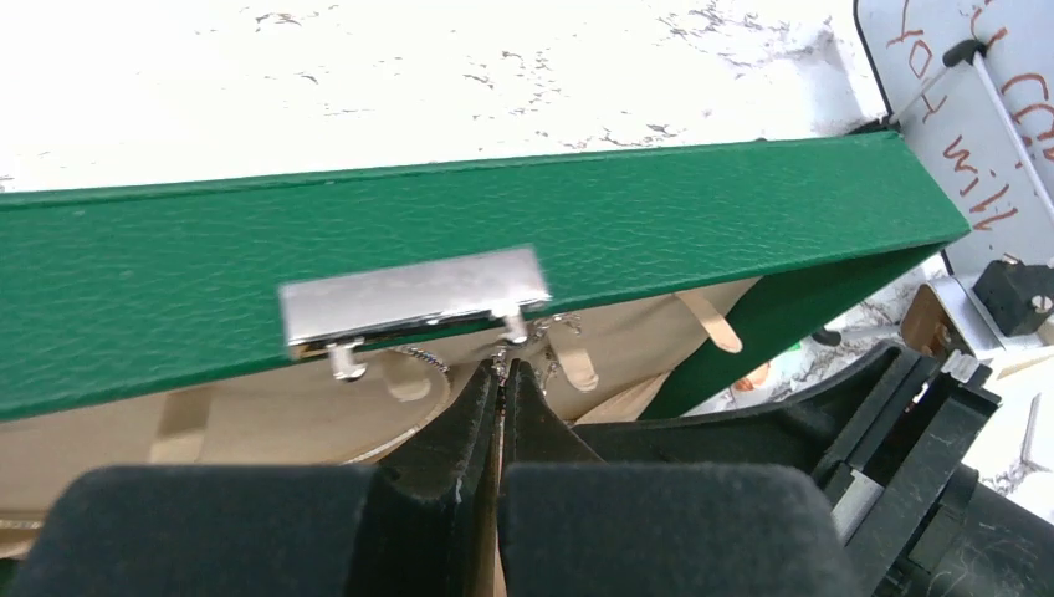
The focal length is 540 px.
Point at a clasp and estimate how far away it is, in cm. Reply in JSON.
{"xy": [417, 296], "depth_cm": 6.8}
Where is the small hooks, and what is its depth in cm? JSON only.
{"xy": [515, 326], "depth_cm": 7.1}
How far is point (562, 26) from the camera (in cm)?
37.6
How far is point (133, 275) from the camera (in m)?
0.063
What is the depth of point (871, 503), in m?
0.145
